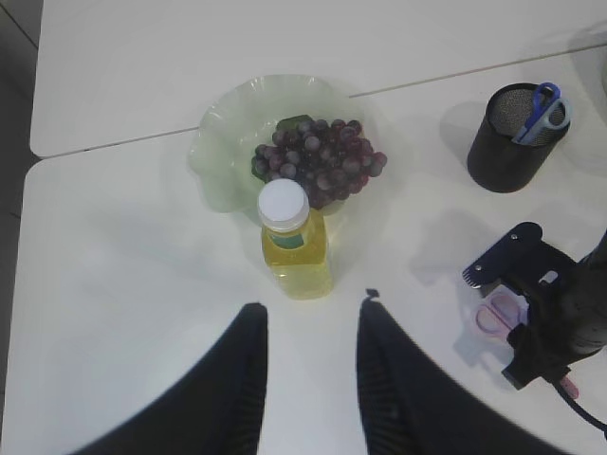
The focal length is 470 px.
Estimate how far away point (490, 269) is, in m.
0.42
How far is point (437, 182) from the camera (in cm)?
58.3
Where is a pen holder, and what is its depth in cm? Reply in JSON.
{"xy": [503, 166], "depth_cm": 51.9}
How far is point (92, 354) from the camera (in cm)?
54.4
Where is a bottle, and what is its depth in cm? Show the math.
Pixel: (294, 232)
Opposite edges: (262, 243), (325, 235)
Apparent size = √((325 - 262)² + (243 - 235)²) = 64 px
Real size ≈ 5.8 cm
Distance from the camera = focal length × real size / apparent size = 470 × 5.8 / 64 = 42.6 cm
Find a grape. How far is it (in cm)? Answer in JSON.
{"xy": [287, 170], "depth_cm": 53.7}
